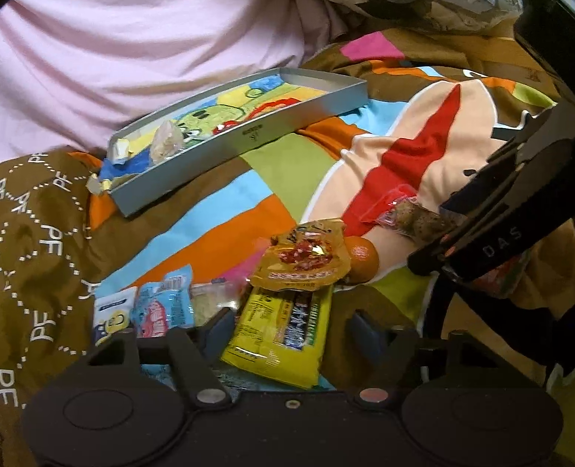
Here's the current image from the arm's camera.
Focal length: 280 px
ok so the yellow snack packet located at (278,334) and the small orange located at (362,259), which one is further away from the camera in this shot the small orange
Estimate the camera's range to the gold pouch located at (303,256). around 18.2 cm
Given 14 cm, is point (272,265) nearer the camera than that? no
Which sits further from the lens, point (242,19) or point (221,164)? point (242,19)
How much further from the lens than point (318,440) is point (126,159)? around 29.7 cm
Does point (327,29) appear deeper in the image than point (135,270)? yes
